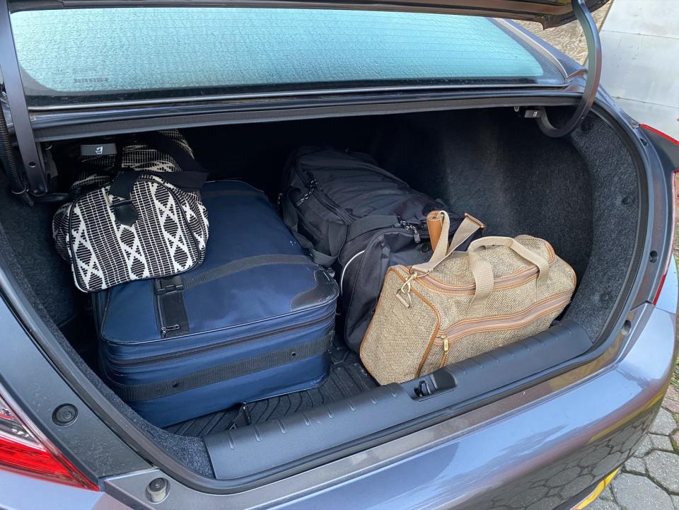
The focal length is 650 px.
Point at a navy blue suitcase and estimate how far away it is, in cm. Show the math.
Location: (221, 319)
Endpoints: (117, 391), (308, 257)
Size in pixels = sqrt((308 - 117)^2 + (391 - 257)^2) = 233 px
Real size: about 50.0 cm
Distance from the camera = focal length * real size / size in pixels = 650 * 50.0 / 233 = 139.5 cm
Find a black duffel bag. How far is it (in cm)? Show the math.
Location: (359, 225)
Endpoints: (297, 150), (393, 264)
Size in pixels = sqrt((393 - 297)^2 + (264 - 150)^2) = 149 px
Real size: about 39.3 cm
Distance from the camera = focal length * real size / size in pixels = 650 * 39.3 / 149 = 171.4 cm
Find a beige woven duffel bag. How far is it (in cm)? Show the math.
Location: (462, 305)
Endpoints: (361, 349), (564, 262)
Size in pixels = sqrt((564 - 361)^2 + (349 - 262)^2) = 221 px
Real size: about 49.1 cm
Distance from the camera = focal length * real size / size in pixels = 650 * 49.1 / 221 = 144.4 cm
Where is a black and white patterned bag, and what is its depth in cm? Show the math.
Location: (136, 223)
Endpoints: (68, 261), (205, 176)
Size in pixels = sqrt((205 - 68)^2 + (261 - 176)^2) = 161 px
Real size: about 34.9 cm
Distance from the camera = focal length * real size / size in pixels = 650 * 34.9 / 161 = 140.9 cm
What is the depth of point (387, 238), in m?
1.582
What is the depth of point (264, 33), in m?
1.370
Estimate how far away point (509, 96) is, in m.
1.378
